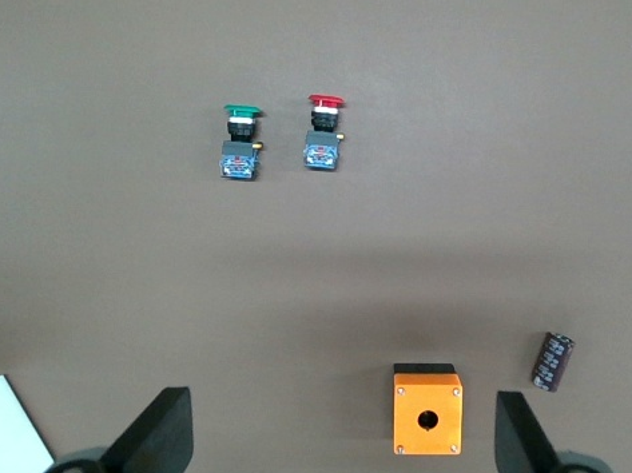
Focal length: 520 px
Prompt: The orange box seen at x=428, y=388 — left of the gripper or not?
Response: no

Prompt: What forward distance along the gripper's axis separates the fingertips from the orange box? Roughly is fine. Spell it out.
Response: fourteen inches

